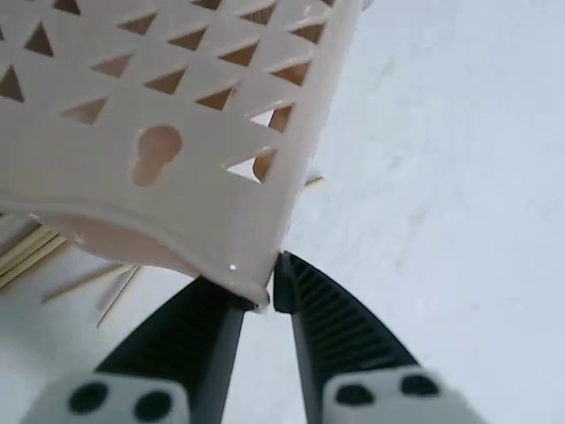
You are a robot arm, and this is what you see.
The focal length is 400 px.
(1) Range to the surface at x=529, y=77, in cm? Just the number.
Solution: 27.6
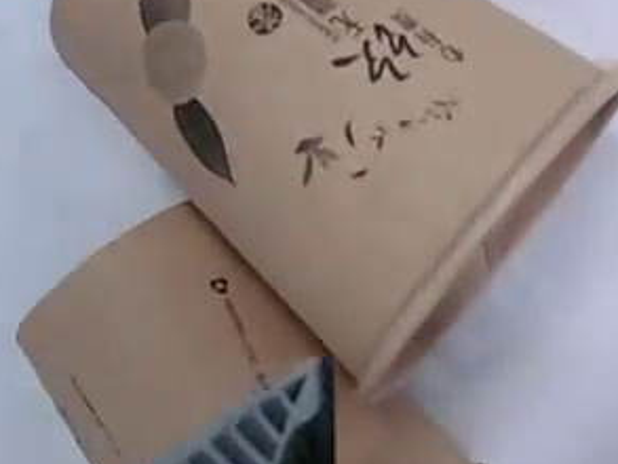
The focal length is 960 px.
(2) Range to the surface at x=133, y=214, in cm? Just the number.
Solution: 22.8
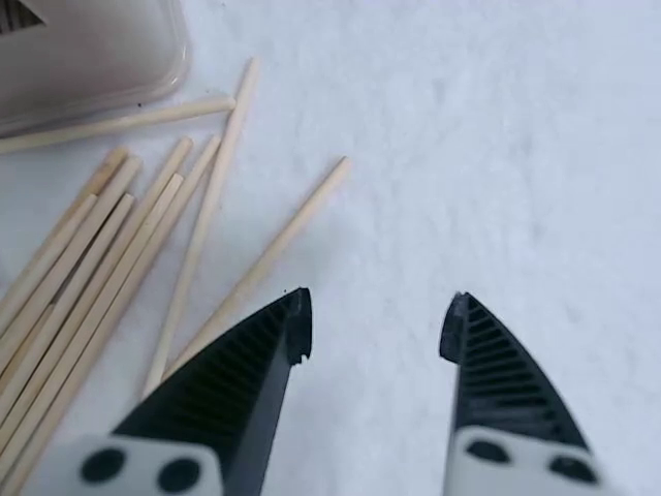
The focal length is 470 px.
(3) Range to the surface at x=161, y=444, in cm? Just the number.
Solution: 7.6
